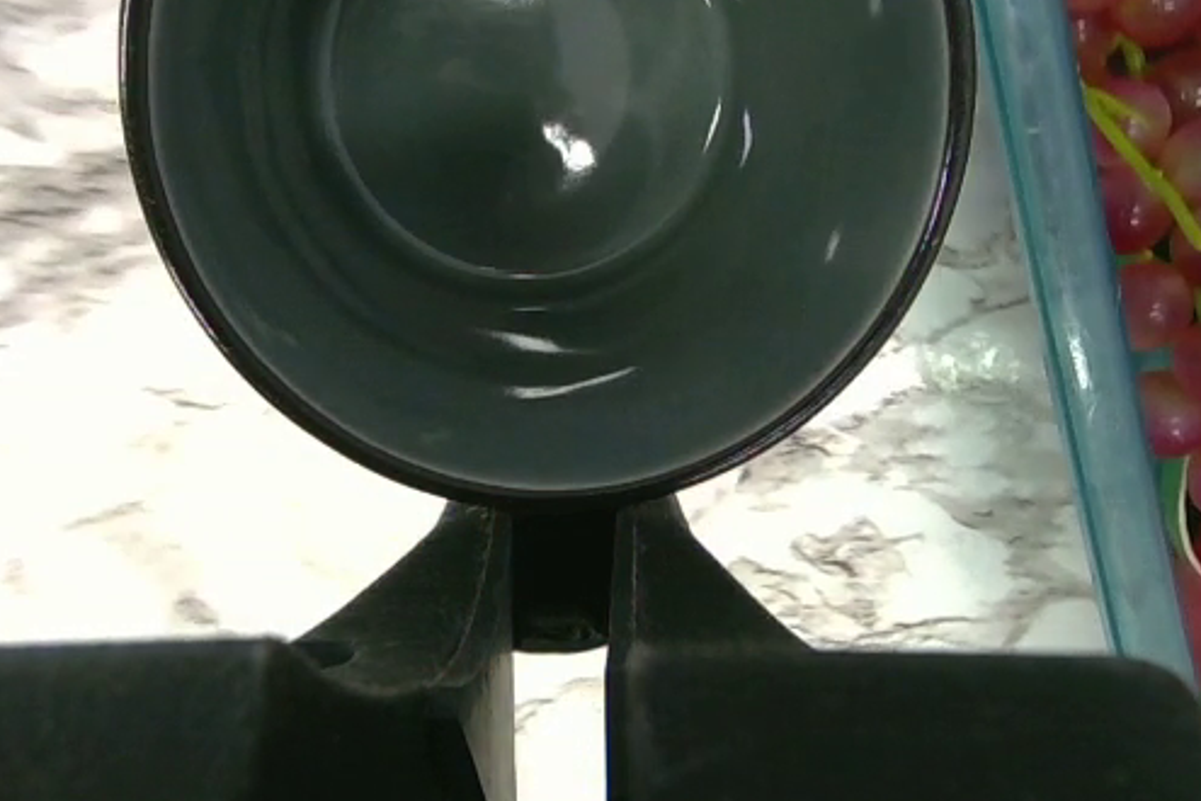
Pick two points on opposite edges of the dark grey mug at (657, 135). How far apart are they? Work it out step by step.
Real span ~ 9.4 cm
Opposite edges: (127, 135), (969, 135)
Apparent span = 969 - 127 = 842 px
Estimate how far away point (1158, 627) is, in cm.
18.3
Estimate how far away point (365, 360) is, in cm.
11.9
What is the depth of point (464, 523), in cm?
11.1
